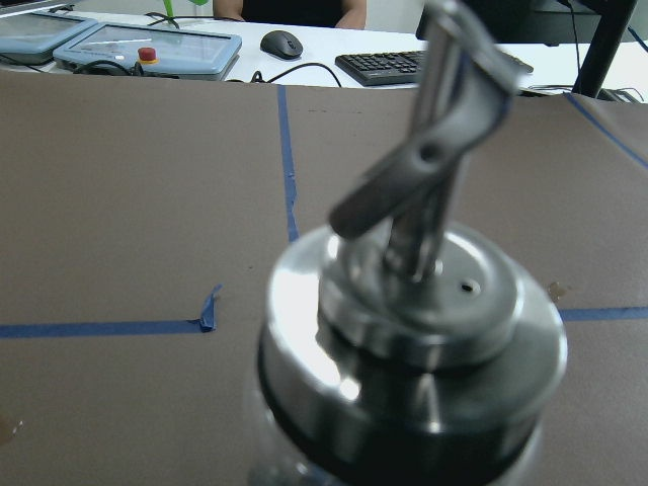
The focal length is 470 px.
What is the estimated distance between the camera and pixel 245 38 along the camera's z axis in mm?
1073

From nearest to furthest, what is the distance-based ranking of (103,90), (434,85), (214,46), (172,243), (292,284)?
(434,85) → (292,284) → (172,243) → (103,90) → (214,46)

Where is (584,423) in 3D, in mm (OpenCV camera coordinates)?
(142, 100, 255)

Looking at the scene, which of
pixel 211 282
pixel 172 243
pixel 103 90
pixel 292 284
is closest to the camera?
pixel 292 284

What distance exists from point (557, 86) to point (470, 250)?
1042 millimetres

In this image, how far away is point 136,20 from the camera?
106.5cm

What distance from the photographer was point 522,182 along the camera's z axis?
1.519 ft

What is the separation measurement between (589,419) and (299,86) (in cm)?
49.2

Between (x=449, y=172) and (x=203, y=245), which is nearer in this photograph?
(x=449, y=172)

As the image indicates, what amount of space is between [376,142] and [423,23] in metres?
0.29

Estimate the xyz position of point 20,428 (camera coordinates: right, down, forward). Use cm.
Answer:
(-14.6, 9.0, 22.3)

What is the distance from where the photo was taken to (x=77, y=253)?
0.32 meters

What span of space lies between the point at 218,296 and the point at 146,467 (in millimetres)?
112

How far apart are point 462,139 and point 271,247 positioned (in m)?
0.25

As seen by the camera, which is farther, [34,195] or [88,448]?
[34,195]

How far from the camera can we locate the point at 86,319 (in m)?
0.28

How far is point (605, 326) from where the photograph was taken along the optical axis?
316mm

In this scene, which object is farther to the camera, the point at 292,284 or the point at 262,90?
the point at 262,90

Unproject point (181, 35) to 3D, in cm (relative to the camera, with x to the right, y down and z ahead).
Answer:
(-29.2, -41.9, 95.4)

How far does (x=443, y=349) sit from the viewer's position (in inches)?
4.92

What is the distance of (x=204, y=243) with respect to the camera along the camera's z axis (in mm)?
343

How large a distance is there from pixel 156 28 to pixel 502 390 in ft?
3.45

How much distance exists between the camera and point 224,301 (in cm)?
30.0
